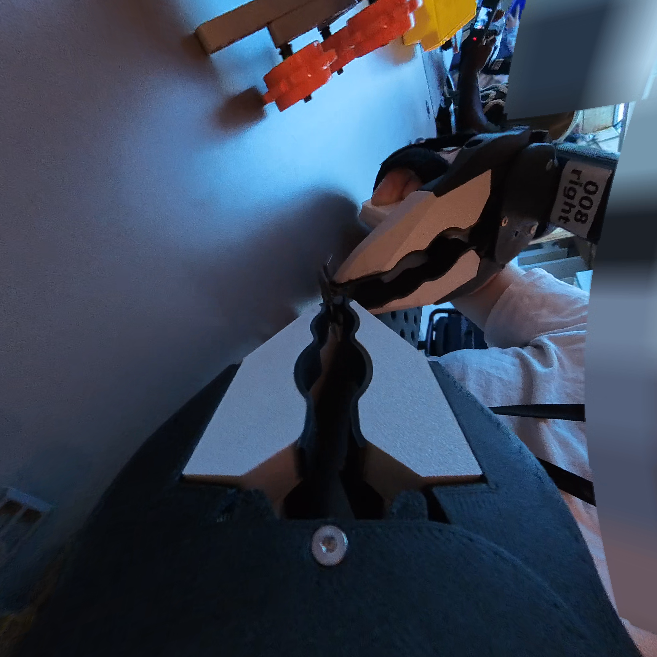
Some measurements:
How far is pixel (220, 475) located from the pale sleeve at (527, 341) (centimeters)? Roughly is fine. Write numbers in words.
Forty centimetres
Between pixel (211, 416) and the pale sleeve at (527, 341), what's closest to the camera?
Pixel (211, 416)
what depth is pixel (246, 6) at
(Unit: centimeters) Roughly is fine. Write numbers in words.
Thirteen centimetres
